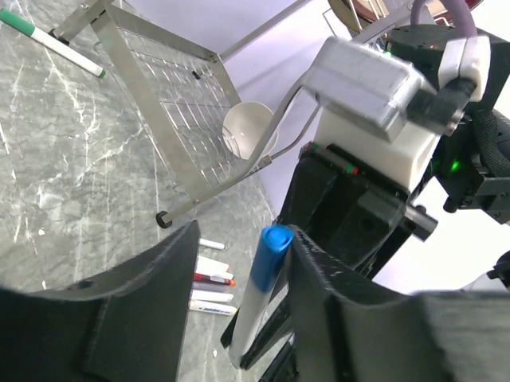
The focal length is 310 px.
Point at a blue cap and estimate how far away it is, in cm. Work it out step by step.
Position in the image: (276, 238)
Endpoints: (257, 286), (281, 225)
Size in the image = √((281 - 257)² + (286 - 225)²) = 66 px
Real size ≈ 2.8 cm
Depth = focal length · real size / size in the image = 310 · 2.8 / 66 = 13.2 cm
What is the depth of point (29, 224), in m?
0.262
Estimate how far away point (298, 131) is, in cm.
81.6
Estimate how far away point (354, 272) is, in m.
0.090
